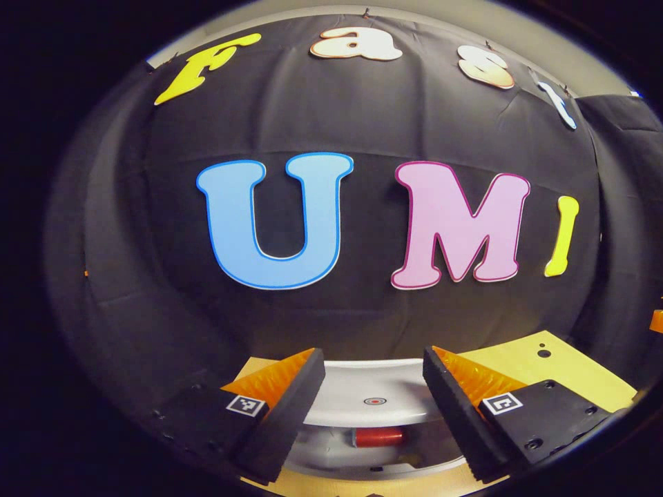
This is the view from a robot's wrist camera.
Q: What depth does the camera see the point at column 308, row 195 at?
A. 194 mm B. 414 mm C. 883 mm D. 1884 mm
A: B.
Q: Is the separation between the point at column 244, row 341 and the camera under 300 mm?
A. No B. Yes
A: A.
Q: How much distance separates the camera from the point at column 476, row 152?
A. 368 mm B. 206 mm
A: A.
Q: Check whether the distance from the camera to the point at column 347, row 195 is below 700 mm.
A. Yes B. No
A: A.
Q: How far does the camera sit from the point at column 360, row 154?
A. 561 mm B. 272 mm C. 391 mm
A: C.
